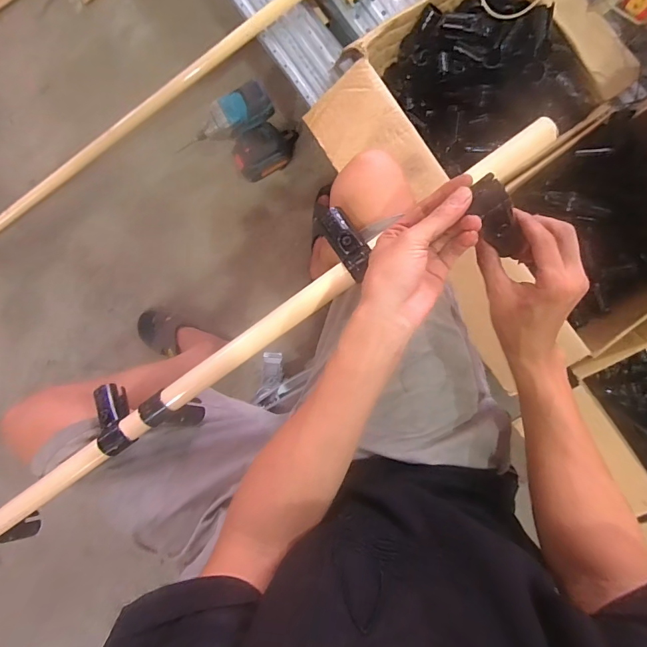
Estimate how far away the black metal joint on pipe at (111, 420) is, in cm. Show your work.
Edges: (106, 384), (117, 454)
Real size ≈ 8.5 cm
Size in pixels = √((117 − 106)² + (454 − 384)²) = 71 px
Focal length ≈ 400 px
Distance = focal length × real size ÷ size in pixels = 400 × 8.5 ÷ 71 = 47.9 cm
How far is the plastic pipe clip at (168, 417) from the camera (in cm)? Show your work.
Edges: (137, 411), (204, 408)
Real size ≈ 8.1 cm
Size in pixels = √((204 − 137)² + (411 − 408)²) = 67 px
Distance = focal length × real size ÷ size in pixels = 400 × 8.1 ÷ 67 = 48.4 cm
